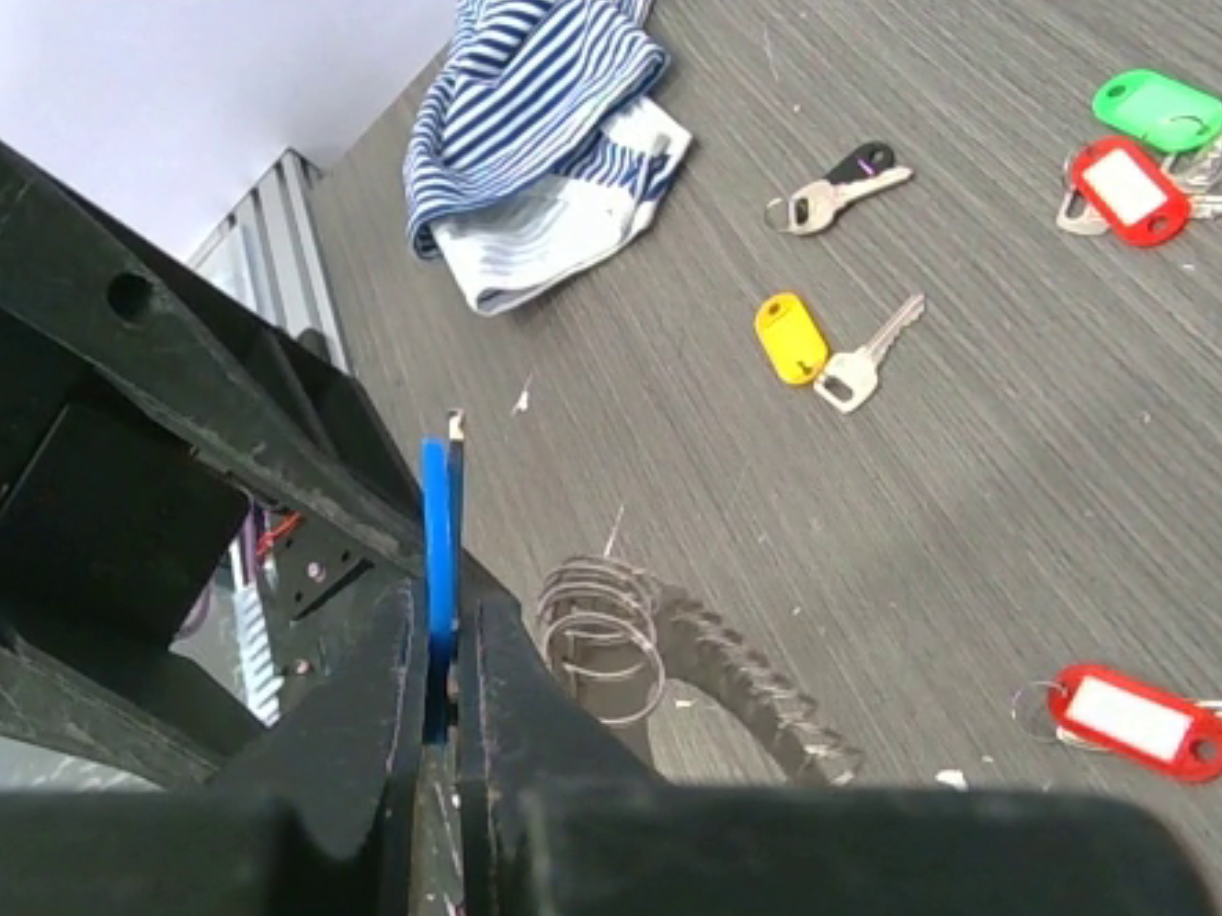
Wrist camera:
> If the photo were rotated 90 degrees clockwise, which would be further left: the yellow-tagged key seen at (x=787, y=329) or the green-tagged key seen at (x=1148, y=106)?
The yellow-tagged key.
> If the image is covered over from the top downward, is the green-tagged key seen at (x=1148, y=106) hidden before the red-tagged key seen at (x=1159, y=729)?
Yes.
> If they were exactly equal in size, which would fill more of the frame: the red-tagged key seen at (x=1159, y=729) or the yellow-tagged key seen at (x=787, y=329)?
The red-tagged key.
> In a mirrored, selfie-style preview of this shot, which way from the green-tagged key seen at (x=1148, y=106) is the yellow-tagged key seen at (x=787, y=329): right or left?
Right.
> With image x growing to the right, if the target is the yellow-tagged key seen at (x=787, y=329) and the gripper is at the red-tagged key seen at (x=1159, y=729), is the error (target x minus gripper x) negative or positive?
Negative.
